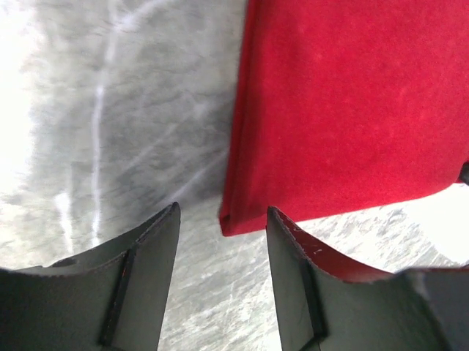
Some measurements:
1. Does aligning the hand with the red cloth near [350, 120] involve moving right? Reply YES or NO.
YES
